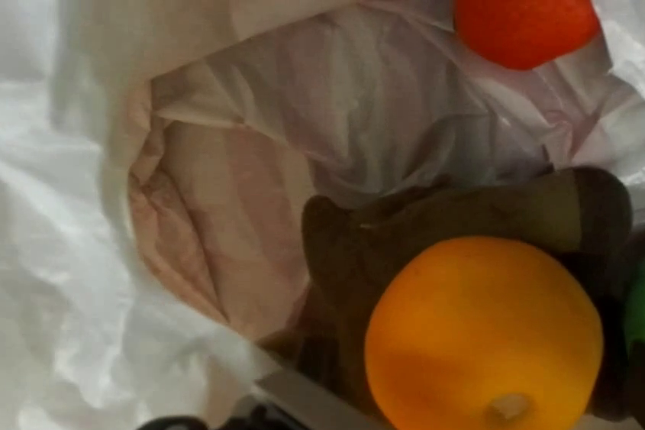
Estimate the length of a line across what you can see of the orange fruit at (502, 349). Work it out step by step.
Physical size ≈ 7.0 cm
Opposite edges: (365, 349), (602, 349)
Apparent size = 602 − 365 = 237 px
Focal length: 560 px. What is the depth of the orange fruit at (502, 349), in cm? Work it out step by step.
Depth = focal length × physical size / apparent size = 560 × 7.0 / 237 = 16.5 cm
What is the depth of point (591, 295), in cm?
20.5
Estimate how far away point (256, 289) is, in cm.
28.2
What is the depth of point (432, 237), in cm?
19.6
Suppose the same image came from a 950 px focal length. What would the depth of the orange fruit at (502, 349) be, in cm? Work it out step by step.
Depth = focal length × physical size / apparent size = 950 × 7.0 / 237 = 28.1 cm
